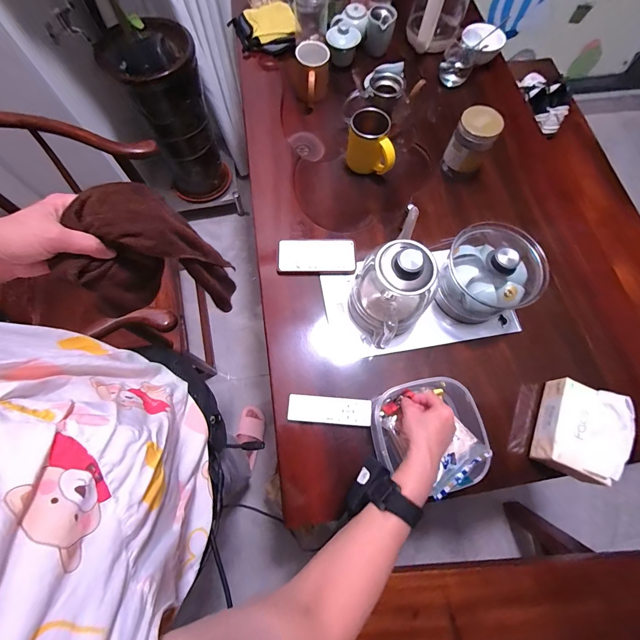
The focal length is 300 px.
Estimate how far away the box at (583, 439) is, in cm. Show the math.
Edge pixels: (536, 416), (633, 447)
Actual size ≈ 16.6 cm
Apparent size = sqrt((633 - 536)^2 + (447 - 416)^2) = 102 px
Depth = focal length * actual size / apparent size = 300 * 16.6 / 102 = 48.8 cm
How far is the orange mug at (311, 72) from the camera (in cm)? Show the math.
Edge pixels: (311, 39), (311, 105)
Actual size ≈ 16.8 cm
Apparent size = 105 - 39 = 66 px
Depth = focal length * actual size / apparent size = 300 * 16.8 / 66 = 76.4 cm
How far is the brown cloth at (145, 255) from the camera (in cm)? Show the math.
Edge pixels: (76, 195), (230, 310)
Actual size ≈ 25.9 cm
Apparent size = sqrt((230 - 76)^2 + (310 - 195)^2) = 192 px
Depth = focal length * actual size / apparent size = 300 * 25.9 / 192 = 40.5 cm
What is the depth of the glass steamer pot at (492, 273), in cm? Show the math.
Edge pixels: (438, 275), (549, 275)
Actual size ≈ 20.0 cm
Apparent size = 549 - 438 = 111 px
Depth = focal length * actual size / apparent size = 300 * 20.0 / 111 = 54.1 cm
